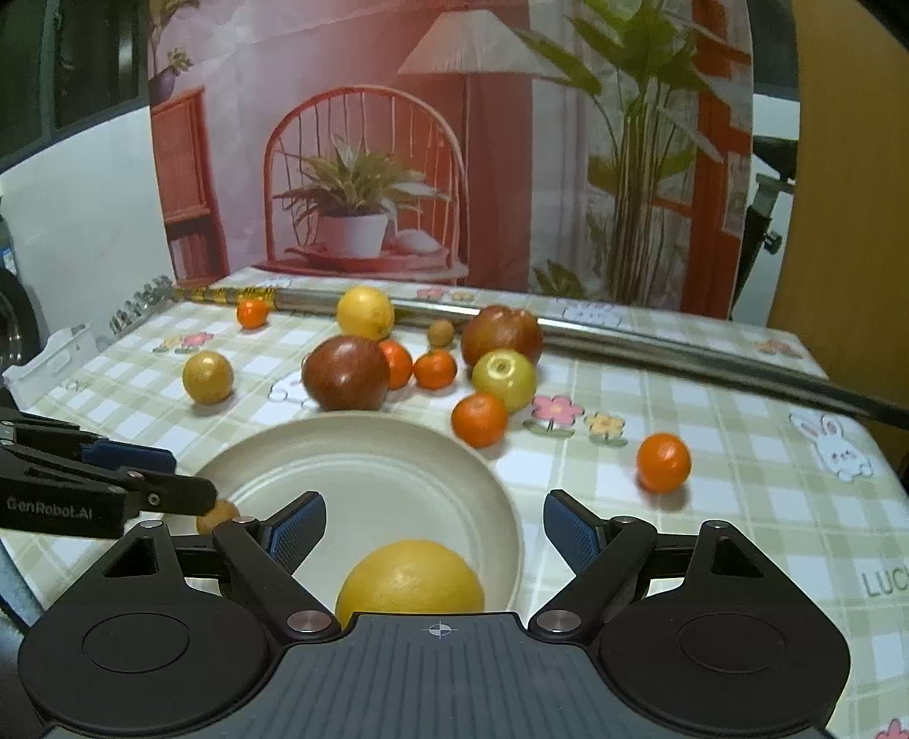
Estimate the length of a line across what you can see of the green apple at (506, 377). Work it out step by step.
True size ~ 4.7 cm
Edge pixels: (479, 359), (533, 396)
Size in the image = sqrt((533 - 479)**2 + (396 - 359)**2) = 65 px
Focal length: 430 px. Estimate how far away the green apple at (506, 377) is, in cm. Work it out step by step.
Depth = focal length * true size / size in the image = 430 * 4.7 / 65 = 31.1 cm
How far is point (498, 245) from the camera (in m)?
0.707
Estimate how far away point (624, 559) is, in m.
0.075
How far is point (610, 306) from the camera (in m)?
0.500
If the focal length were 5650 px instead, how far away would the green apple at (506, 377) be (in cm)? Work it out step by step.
Depth = focal length * true size / size in the image = 5650 * 4.7 / 65 = 408.5 cm
